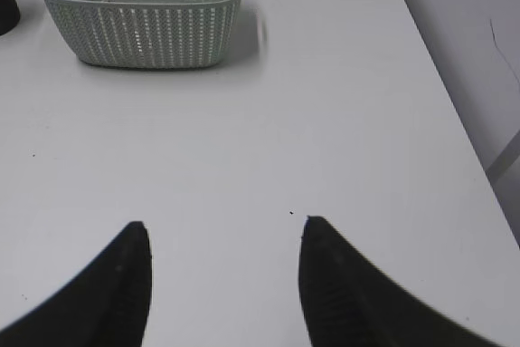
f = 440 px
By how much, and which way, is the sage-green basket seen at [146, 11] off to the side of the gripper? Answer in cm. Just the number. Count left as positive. 7.0
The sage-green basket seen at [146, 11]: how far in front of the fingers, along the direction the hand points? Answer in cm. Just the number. 34.2
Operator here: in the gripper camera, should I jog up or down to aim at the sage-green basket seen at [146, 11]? up
